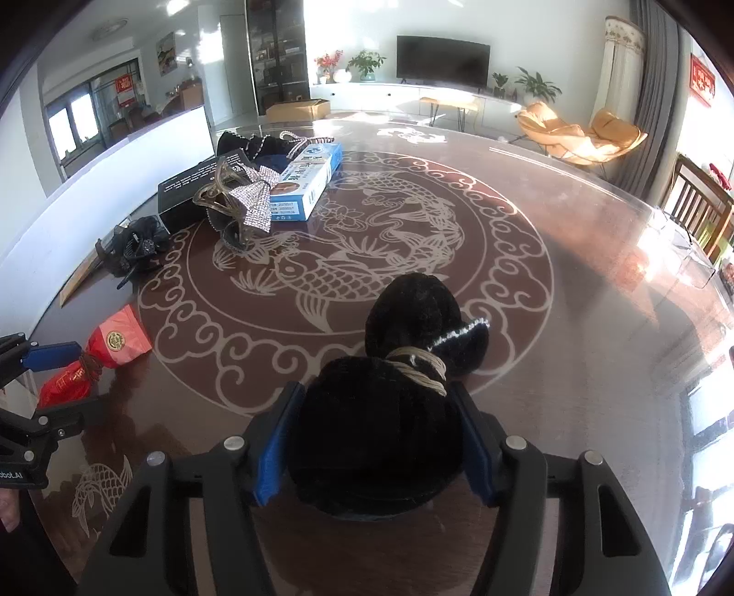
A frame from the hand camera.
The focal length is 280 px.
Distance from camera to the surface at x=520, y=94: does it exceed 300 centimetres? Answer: No
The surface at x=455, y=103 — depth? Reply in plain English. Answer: I'd say 184.4 centimetres.
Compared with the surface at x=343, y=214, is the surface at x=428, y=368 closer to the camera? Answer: Yes
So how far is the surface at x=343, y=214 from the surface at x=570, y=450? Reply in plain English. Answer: It's about 22.7 centimetres.
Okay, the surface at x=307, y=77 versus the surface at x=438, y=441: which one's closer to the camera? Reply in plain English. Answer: The surface at x=438, y=441 sits closer.
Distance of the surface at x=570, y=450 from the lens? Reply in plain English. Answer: Roughly 10.1 centimetres.
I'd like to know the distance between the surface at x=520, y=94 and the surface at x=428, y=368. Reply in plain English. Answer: That's roughly 290.6 centimetres.
